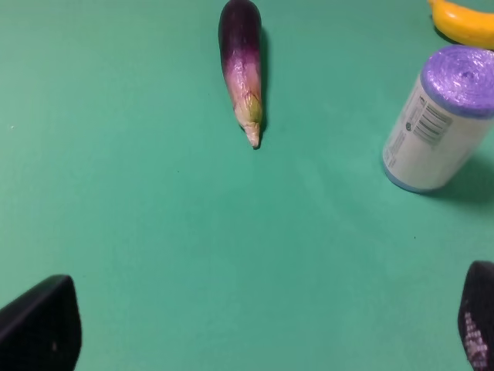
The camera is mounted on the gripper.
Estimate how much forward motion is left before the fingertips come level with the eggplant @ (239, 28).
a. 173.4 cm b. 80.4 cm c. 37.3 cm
c
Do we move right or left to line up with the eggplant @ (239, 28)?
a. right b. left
b
